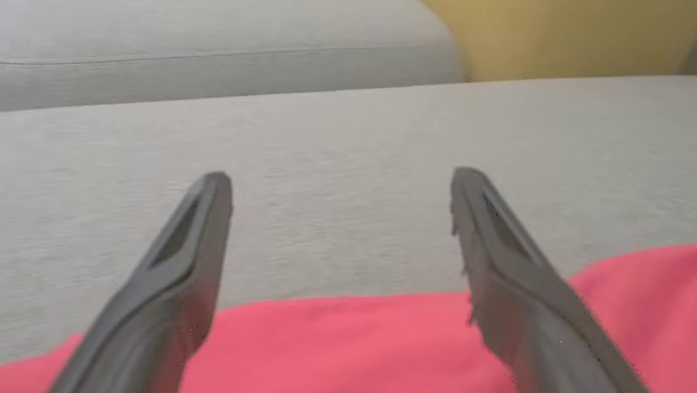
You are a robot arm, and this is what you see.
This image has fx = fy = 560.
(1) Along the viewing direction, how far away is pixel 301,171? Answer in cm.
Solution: Close to 31.4 centimeters.
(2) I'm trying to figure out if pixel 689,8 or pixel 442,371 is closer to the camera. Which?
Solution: Pixel 442,371 is closer.
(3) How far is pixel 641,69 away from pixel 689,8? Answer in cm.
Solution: 9.2 centimeters
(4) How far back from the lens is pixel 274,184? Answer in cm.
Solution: The depth is 30.2 centimeters.
